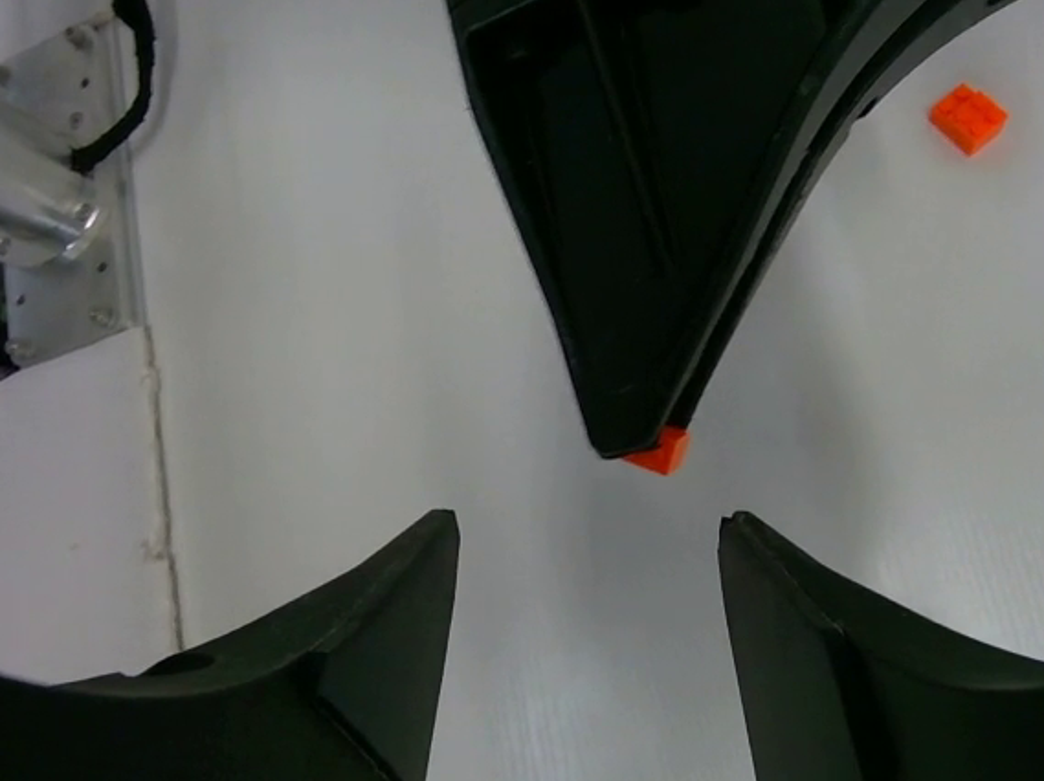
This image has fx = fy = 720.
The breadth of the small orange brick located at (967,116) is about 2.6 cm.
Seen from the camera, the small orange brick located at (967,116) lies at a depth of 28.2 cm.
